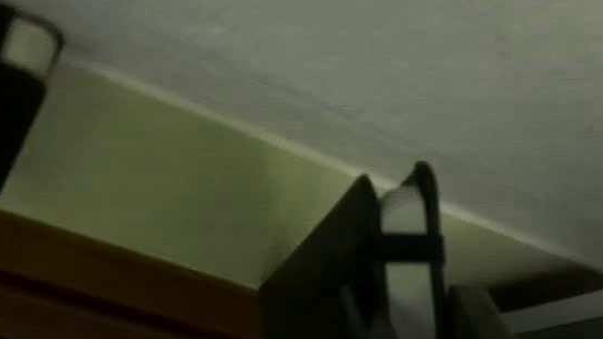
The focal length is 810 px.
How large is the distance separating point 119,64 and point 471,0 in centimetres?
14.6

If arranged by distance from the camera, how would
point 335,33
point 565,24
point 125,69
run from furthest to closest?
point 565,24, point 335,33, point 125,69

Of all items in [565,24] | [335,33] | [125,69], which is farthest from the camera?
[565,24]

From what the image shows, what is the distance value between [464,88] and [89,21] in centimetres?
13.6

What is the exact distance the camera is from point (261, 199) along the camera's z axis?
29.2 centimetres

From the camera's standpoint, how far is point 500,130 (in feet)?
0.99

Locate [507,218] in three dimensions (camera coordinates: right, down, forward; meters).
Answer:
(0.073, 0.018, 0.287)

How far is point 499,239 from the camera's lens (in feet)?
0.95

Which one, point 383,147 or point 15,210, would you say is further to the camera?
point 15,210

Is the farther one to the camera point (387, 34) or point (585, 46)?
point (585, 46)

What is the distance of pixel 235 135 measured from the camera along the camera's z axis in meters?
0.25

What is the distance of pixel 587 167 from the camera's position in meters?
0.32

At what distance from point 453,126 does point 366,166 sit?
45mm

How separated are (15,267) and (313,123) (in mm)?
175

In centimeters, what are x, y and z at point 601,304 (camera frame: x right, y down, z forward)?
(10.6, 4.8, 28.5)

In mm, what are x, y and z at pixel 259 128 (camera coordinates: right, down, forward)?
(-13, -12, 250)

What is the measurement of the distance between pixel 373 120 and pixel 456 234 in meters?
0.05

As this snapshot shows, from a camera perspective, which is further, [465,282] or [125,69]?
[465,282]

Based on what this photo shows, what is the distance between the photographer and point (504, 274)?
31.0cm

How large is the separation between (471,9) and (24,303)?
0.24 m

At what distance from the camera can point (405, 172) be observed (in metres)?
0.27

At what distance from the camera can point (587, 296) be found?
0.29 metres

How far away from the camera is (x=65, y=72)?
0.23 meters
